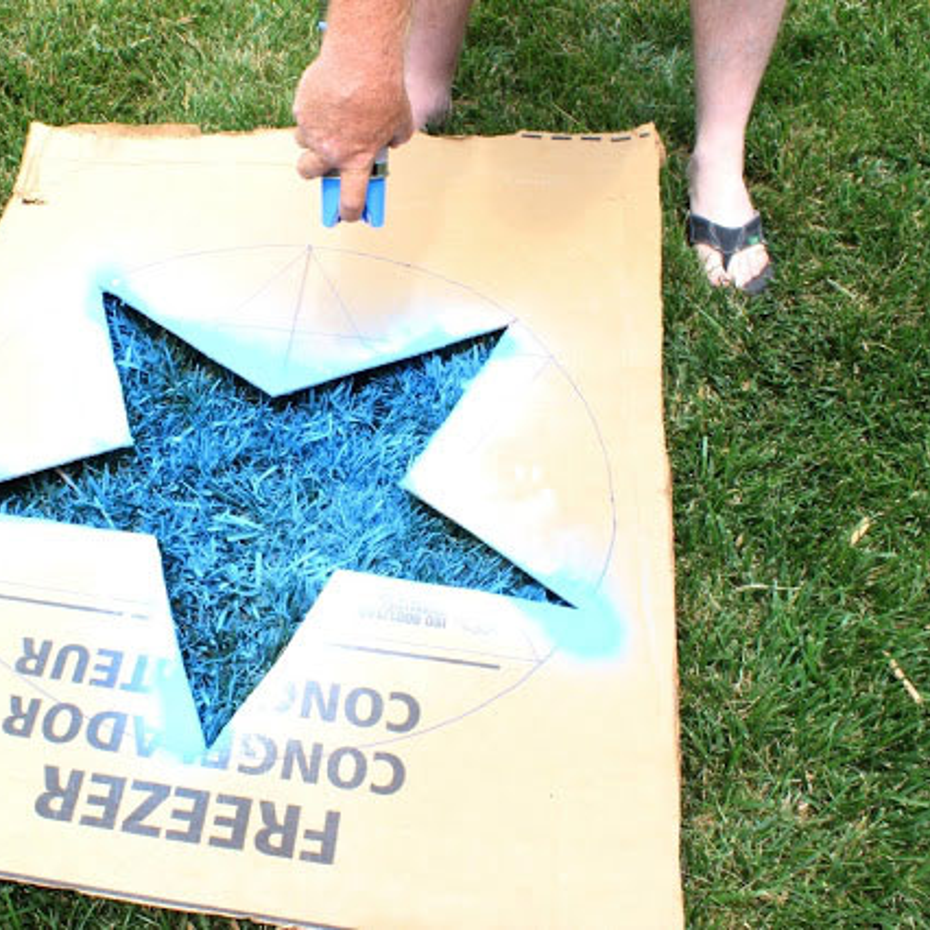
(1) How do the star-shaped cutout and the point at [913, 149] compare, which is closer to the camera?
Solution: the star-shaped cutout
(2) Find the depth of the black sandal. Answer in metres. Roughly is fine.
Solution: 1.4 meters
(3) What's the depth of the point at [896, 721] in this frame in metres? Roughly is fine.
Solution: 1.1 meters
